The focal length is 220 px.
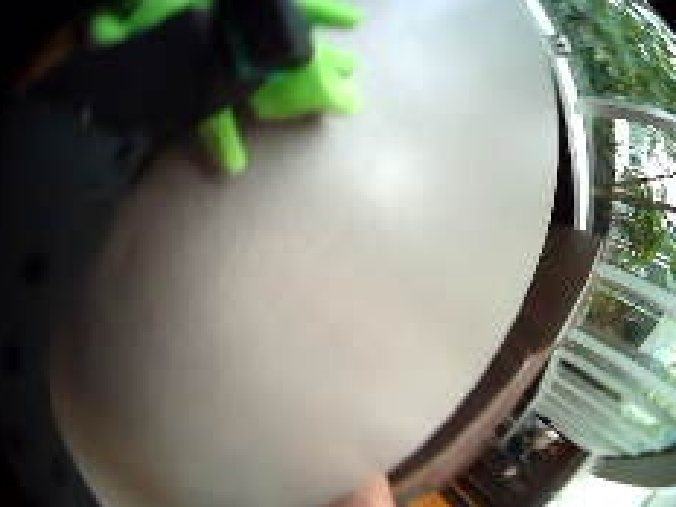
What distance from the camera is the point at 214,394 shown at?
0.271 feet

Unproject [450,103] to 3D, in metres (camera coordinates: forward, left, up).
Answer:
(0.086, -0.053, 0.075)

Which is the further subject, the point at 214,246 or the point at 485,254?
the point at 485,254

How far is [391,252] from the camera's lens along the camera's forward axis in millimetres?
97

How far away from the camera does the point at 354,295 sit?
96 mm

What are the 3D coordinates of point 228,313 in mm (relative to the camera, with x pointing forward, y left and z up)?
(77, 41, -22)

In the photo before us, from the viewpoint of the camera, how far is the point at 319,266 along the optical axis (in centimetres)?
8.6

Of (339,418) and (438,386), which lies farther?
(438,386)

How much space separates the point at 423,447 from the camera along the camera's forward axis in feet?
1.530

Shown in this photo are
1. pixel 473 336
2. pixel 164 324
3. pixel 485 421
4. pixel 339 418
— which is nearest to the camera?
pixel 164 324

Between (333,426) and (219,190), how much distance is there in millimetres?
149

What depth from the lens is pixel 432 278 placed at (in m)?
0.113

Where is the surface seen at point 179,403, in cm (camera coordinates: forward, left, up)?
(7.6, 7.7, -6.9)

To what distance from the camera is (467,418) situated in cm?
46.2

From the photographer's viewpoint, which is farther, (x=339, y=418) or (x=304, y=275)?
(x=339, y=418)

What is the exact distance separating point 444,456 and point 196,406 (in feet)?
2.372

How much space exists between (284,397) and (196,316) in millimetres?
61

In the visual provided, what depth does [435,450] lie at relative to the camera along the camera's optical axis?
0.439 meters

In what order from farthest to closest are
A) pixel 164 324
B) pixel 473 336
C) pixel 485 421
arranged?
1. pixel 485 421
2. pixel 473 336
3. pixel 164 324

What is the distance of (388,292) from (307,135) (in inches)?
3.02

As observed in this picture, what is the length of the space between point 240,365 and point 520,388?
3.209 ft

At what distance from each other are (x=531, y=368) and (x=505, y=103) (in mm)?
847

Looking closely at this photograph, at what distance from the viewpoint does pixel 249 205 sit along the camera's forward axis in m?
0.070
